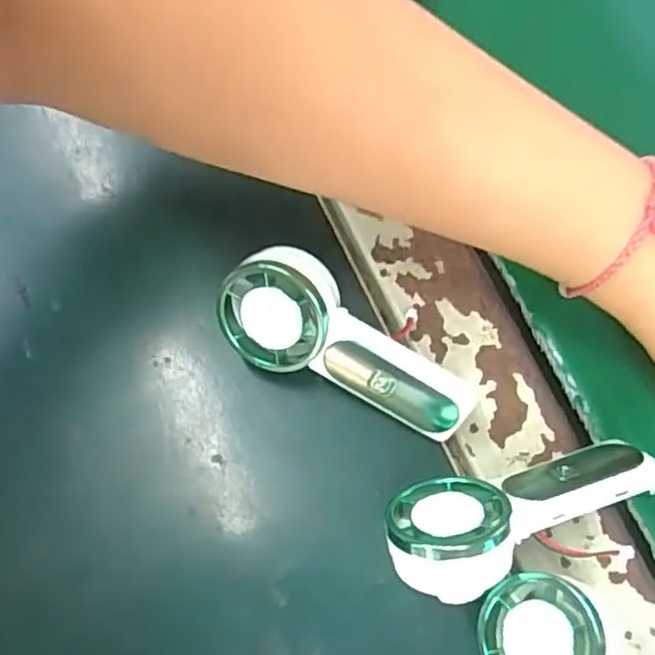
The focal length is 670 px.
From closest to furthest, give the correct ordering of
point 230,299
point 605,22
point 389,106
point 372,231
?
1. point 389,106
2. point 230,299
3. point 372,231
4. point 605,22

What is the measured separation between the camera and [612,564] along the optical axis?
223 millimetres

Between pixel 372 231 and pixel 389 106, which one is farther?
pixel 372 231

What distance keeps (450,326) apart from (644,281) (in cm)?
6.9

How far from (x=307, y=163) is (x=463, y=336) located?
8.8 centimetres

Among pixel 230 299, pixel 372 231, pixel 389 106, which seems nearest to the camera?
pixel 389 106

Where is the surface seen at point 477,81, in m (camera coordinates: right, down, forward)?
(0.043, -0.068, 0.206)

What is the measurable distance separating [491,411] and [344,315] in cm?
6.5

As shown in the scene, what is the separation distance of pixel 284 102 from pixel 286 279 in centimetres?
5.4

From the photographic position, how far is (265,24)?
18.4cm

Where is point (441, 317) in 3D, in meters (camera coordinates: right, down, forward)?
(0.044, -0.002, 0.257)

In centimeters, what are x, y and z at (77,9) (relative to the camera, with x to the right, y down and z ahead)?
(-6.3, -7.8, 18.2)

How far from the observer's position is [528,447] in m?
0.238

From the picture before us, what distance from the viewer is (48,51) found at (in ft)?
0.617

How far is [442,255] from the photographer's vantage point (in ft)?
0.873

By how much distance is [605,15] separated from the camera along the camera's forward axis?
1.614 feet

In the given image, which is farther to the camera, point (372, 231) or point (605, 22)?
point (605, 22)

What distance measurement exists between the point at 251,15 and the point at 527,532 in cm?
16.5

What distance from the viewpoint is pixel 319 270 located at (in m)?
0.235

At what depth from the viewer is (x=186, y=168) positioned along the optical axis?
27.6 centimetres

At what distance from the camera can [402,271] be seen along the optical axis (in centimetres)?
26.4

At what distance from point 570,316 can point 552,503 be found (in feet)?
0.278
